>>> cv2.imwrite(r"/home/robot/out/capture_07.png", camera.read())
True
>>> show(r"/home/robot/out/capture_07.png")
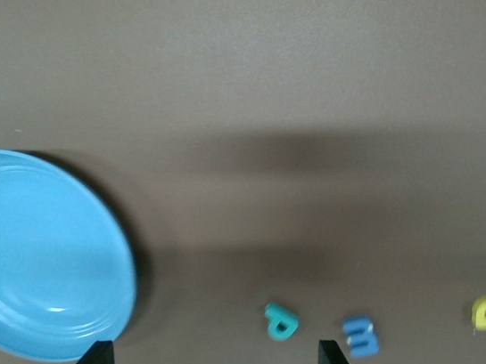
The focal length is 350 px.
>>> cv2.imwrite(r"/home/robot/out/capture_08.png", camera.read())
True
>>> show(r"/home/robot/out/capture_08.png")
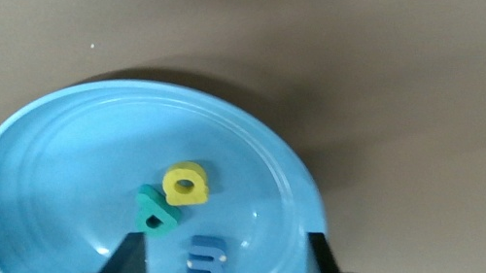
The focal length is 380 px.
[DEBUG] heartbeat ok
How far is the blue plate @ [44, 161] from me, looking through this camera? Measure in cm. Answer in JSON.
{"result_cm": 21.2}
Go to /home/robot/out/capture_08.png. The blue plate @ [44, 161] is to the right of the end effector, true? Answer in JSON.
{"result": false}
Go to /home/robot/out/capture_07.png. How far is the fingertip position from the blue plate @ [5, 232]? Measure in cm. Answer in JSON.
{"result_cm": 24.6}
